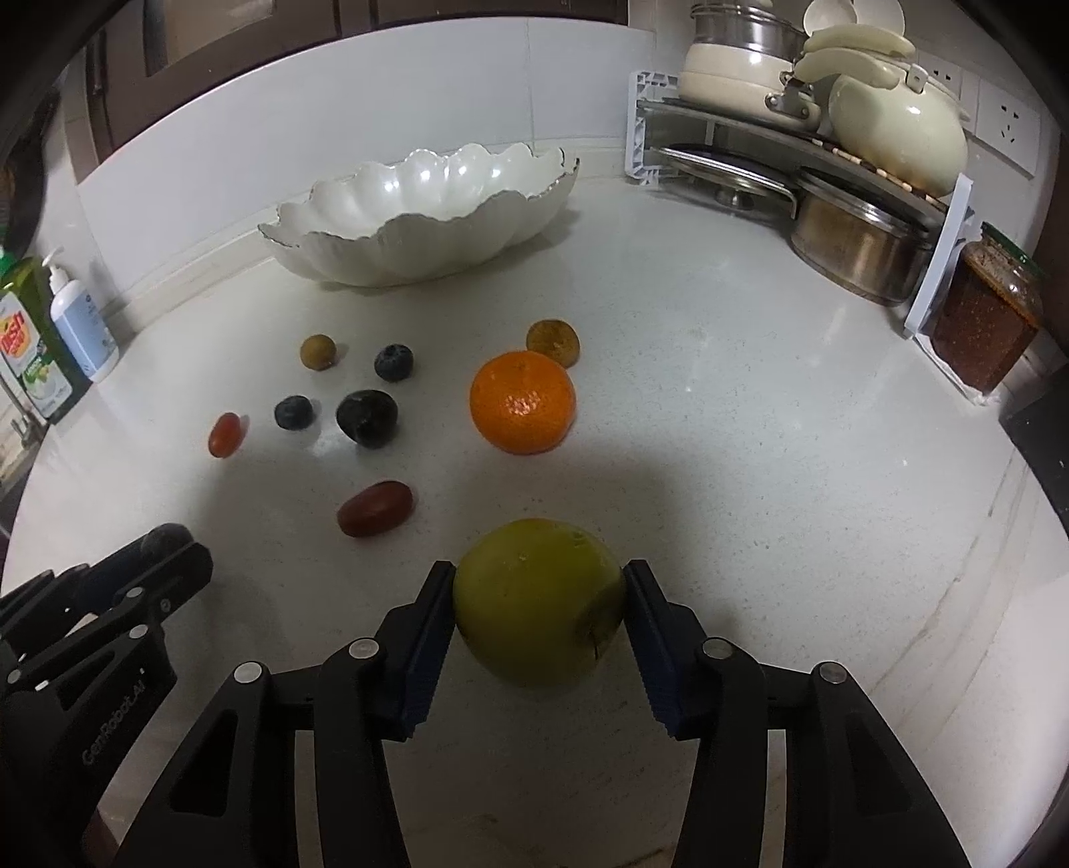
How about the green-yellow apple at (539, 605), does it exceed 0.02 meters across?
yes
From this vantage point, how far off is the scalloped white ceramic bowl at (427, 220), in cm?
about 20.6 centimeters
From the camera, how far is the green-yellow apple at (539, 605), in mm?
about 89 millimeters
